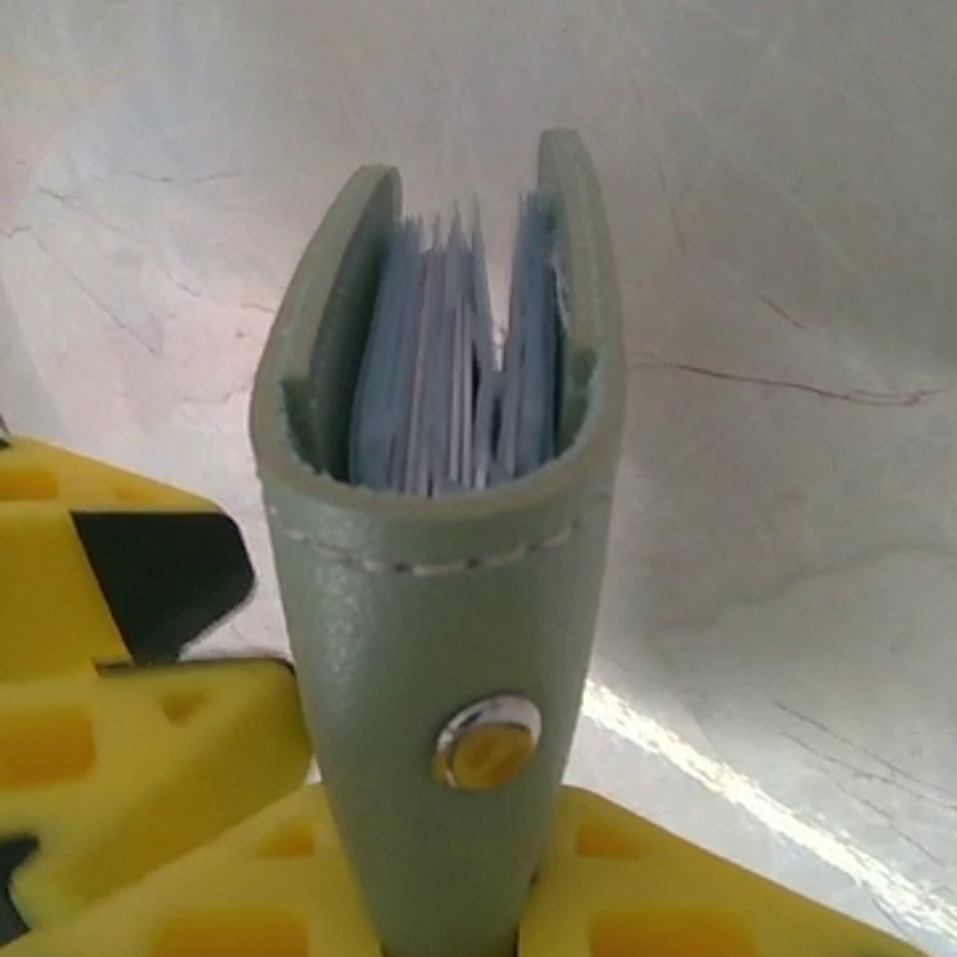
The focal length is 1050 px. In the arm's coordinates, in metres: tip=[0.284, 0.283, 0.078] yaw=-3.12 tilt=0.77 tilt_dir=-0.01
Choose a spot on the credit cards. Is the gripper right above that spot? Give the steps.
Credit cards: at (446, 364)
Spot straight below the gripper: (805, 565)
Offset right in the picture ≈ -0.002 m
Offset up in the picture ≈ 0.045 m
Picture right, in the arm's axes = (cos(yaw), sin(yaw)) = (cos(-3.12), sin(-3.12)) = (-1.000, -0.022)
Picture up, in the arm's axes = (-sin(yaw), cos(yaw)) = (0.022, -1.000)
Move = offset right × picture right + offset up × picture up = -0.002 × (-1.000, -0.022) + 0.045 × (0.022, -1.000) = (0.003, -0.045) m
New position = tip + move = (0.284, 0.283) + (0.003, -0.045) = (0.287, 0.238) m
Length of the move = √(0.003² + (-0.045)²) = 0.045 m
Lined up (within 0.02 m)? 0.045 ≥ 0.02, so no
